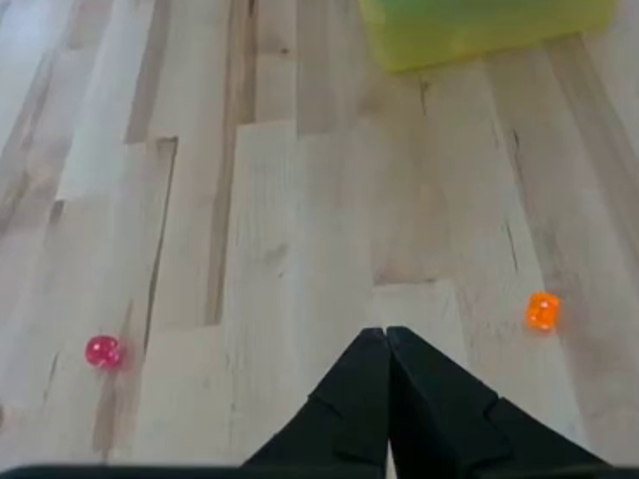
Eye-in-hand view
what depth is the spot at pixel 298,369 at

Around 29.1 centimetres.

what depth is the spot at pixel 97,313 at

Around 33.6 centimetres.

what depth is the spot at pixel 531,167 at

Around 33.2 centimetres.

